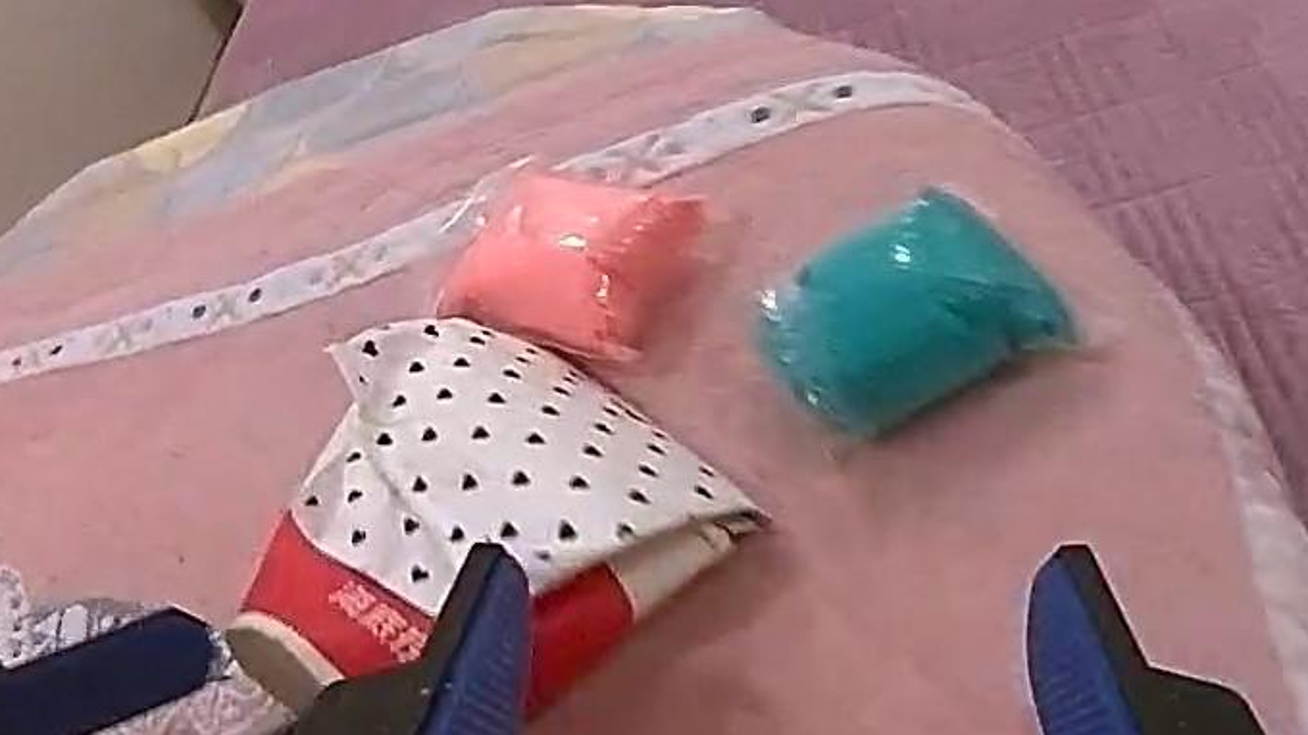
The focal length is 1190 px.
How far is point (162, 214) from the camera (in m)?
0.384
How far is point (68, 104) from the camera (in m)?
1.608
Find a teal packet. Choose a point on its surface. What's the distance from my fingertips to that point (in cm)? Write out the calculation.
Where the fingertips would meet: at (801, 625), depth ≈ 12.9 cm
Teal packet: at (924, 299), depth ≈ 22.8 cm
Ahead = object depth - fingertip depth = 22.8 - 12.9 = 9.9 cm
Right of the fingertips ≈ 2.4 cm
Down from the fingertips ≈ -3.6 cm
Total distance = √(ahead² + right² + down²) = √(9.9² + 2.4² + (-3.6)²) = 10.8 cm
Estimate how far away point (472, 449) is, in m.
0.217
